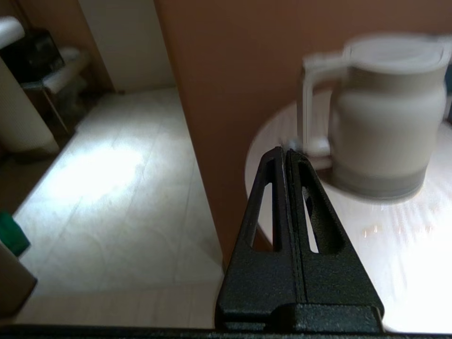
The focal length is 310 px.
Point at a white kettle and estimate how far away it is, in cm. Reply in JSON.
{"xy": [389, 66], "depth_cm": 32.2}
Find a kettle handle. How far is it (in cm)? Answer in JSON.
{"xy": [324, 66], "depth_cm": 34.8}
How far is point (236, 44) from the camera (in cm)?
64.3
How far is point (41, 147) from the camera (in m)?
1.50
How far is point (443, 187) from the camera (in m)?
0.41
